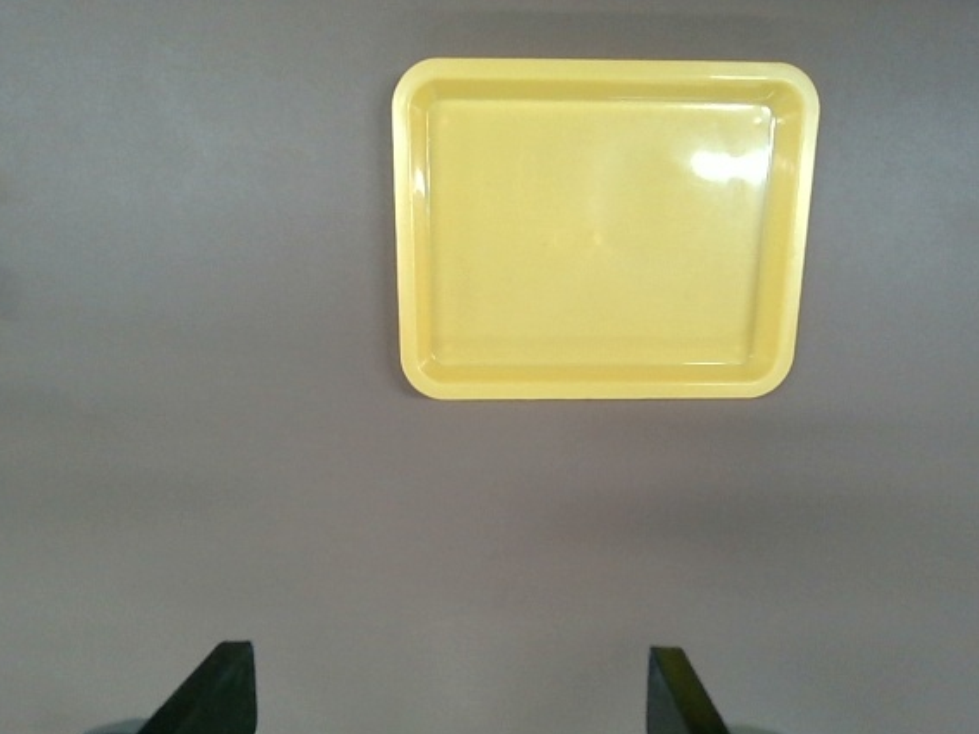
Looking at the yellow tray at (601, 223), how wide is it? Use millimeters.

335 millimeters

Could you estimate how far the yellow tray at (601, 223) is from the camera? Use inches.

22 inches

